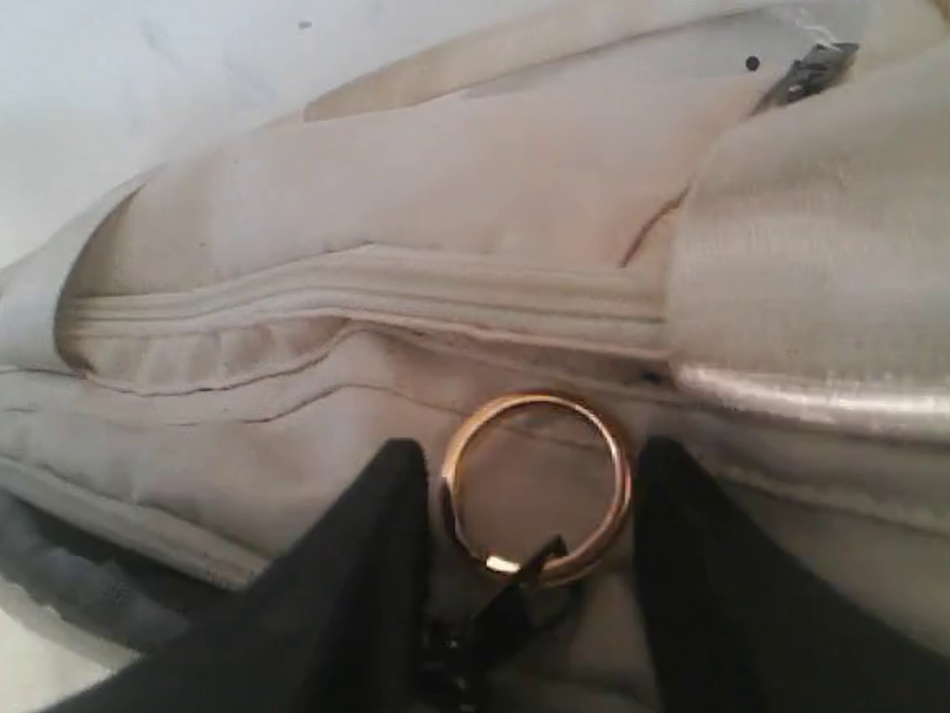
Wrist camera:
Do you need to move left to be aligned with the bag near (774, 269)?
No.
